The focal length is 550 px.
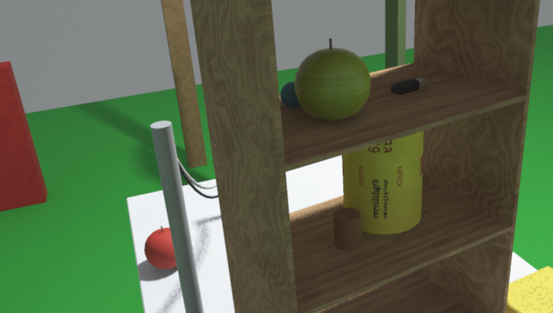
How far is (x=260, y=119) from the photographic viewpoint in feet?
1.486

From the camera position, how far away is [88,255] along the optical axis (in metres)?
2.623

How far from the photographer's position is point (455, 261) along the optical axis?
716mm

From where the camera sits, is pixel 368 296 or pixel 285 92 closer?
pixel 285 92

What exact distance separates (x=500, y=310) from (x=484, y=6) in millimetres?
355

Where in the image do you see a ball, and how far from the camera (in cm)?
[289,96], 55.5 cm

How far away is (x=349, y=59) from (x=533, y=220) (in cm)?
240.5

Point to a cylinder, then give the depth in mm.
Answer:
(347, 229), 583 mm

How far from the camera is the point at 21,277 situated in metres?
2.506

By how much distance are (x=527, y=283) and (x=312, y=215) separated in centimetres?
29.3

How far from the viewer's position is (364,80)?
0.502 meters

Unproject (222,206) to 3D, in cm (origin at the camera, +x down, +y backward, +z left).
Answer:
(5.6, -61.8, 6.0)

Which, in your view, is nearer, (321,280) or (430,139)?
(321,280)

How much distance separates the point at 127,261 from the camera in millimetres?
2555

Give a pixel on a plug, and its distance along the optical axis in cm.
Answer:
[407, 85], 57.9 cm

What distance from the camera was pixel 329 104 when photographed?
49.8cm

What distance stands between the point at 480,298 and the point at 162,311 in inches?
16.63

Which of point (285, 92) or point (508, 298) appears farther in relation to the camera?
point (508, 298)

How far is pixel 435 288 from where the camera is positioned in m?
0.760

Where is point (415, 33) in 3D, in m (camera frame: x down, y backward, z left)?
(-0.149, -0.672, -0.169)
